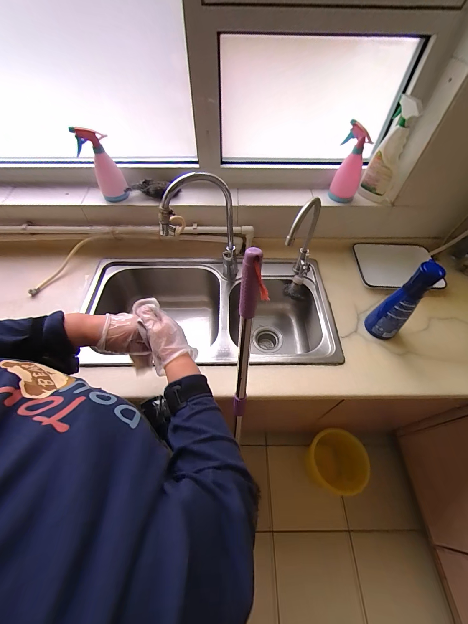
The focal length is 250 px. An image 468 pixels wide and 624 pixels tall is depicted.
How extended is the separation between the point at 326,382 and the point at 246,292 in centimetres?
38.7

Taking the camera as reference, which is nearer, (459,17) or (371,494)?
(459,17)

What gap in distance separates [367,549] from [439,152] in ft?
4.95

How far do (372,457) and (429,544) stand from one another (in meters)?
0.34

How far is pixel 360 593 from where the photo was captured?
1002 mm

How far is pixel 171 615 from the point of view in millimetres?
141

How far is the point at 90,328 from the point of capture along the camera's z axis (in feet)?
1.43

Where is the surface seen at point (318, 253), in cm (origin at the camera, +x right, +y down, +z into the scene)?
(30.3, -21.0, 91.4)

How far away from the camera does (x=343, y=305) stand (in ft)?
2.68

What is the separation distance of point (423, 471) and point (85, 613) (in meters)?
1.50

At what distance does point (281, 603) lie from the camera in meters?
1.01

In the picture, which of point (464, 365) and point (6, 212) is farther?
point (6, 212)

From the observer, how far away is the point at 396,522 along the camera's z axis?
1127 mm

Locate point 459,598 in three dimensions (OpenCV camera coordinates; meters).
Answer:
(0.802, 1.019, 0.901)

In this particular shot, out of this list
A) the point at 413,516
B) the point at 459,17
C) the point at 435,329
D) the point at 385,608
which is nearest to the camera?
the point at 459,17

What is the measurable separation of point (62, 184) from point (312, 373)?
96.6 centimetres

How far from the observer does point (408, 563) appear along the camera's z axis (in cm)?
103.9

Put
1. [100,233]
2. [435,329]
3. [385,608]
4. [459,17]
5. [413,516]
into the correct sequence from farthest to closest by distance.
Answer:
[413,516] → [385,608] → [100,233] → [435,329] → [459,17]

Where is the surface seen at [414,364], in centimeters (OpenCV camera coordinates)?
(49.1, 14.2, 69.1)

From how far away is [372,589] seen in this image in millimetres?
1004

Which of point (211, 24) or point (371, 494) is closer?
point (211, 24)

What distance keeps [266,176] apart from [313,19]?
359 millimetres

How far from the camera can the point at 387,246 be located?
2.944 ft
